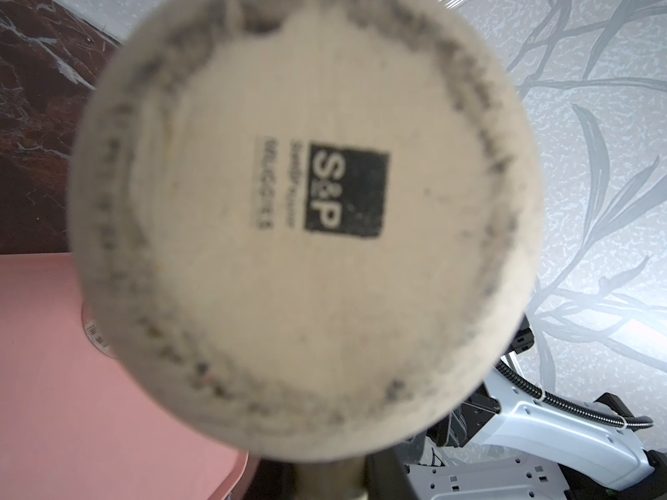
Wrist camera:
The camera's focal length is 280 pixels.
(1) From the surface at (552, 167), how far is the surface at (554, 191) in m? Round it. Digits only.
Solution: 0.05
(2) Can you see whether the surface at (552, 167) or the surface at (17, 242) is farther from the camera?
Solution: surface at (552, 167)
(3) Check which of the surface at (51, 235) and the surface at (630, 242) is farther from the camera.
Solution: surface at (630, 242)
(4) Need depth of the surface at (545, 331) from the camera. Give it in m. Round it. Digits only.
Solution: 0.62
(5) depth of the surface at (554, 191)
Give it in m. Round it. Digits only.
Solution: 0.60
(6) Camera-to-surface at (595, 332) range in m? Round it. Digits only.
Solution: 0.59
